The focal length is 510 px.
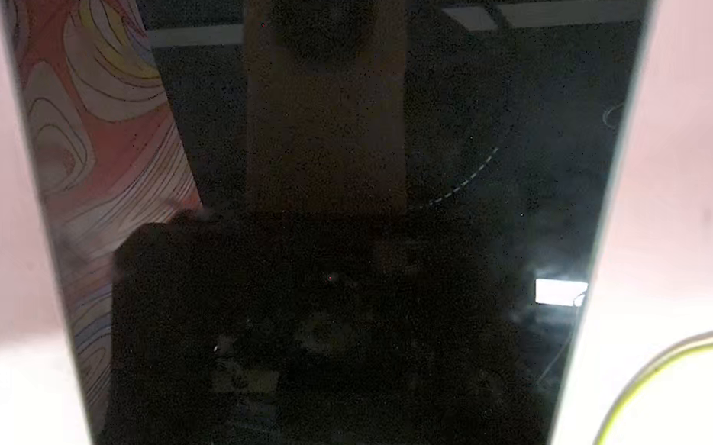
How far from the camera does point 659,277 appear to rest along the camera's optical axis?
20.2 centimetres

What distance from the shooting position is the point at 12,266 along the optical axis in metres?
0.12

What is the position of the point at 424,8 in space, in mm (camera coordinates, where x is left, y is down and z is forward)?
(-8, -24, 63)

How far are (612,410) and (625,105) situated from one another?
0.17m

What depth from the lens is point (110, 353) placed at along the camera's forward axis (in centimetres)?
7.3

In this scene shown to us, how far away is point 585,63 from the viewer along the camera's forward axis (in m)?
0.07

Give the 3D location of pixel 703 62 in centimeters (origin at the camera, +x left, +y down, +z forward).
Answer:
(-12.4, -5.4, 20.2)

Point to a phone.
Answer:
(328, 124)

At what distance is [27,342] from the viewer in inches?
4.71

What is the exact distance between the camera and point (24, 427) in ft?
0.40

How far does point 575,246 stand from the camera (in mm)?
71

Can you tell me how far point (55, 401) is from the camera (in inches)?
4.84

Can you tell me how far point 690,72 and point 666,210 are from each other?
0.05 meters
